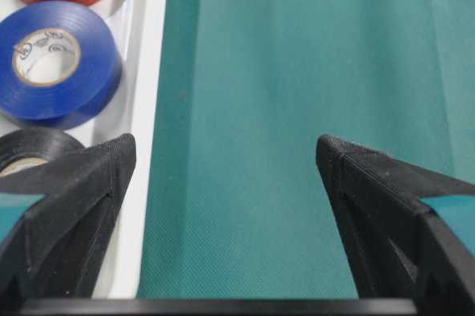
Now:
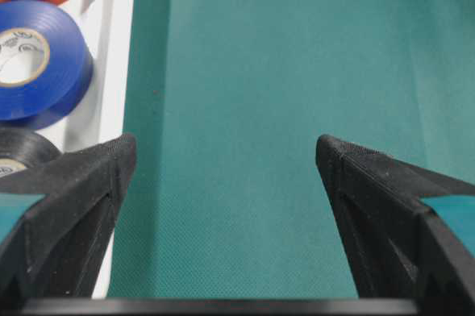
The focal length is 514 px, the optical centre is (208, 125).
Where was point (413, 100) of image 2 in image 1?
[442, 110]
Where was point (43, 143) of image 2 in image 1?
[72, 143]
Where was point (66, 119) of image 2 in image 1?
[94, 120]
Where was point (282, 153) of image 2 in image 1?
[309, 160]
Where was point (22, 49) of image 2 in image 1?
[52, 49]
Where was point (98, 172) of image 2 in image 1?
on the gripper
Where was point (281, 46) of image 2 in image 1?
[309, 52]
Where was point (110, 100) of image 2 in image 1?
[141, 102]
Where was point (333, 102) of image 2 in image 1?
[361, 110]
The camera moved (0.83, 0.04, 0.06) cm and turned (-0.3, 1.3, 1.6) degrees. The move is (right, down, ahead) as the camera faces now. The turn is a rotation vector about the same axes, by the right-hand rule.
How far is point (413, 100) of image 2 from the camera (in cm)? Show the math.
Match in image 1: (442, 110)
Lens distortion: small
Corrected for the turn = (442, 110) rotated by (0.3, -1.3, -1.6) degrees = (428, 101)
Shift in x = 428 − 413 = 15 px
Pixels from centre = 428 − 208 = 220 px
Depth = (focal length × move right − pixels from centre × move ahead) / shift = (514 × 0.83 − 220 × 0.06) / 15 = (426.62 − 13.2) / 15 = 413.42 / 15 = 27.6 cm
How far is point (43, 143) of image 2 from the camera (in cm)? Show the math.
Match in image 1: (72, 143)
Lens distortion: small
Corrected for the turn = (72, 143) rotated by (0.3, -1.3, -1.6) degrees = (60, 144)
Shift in x = 60 − 43 = 17 px
Pixels from centre = 60 − 208 = -148 px
Depth = (focal length × move right − pixels from centre × move ahead) / shift = (514 × 0.83 − (-148) × 0.06) / 17 = (426.62 − (-8.88)) / 17 = 435.5 / 17 = 25.6 cm
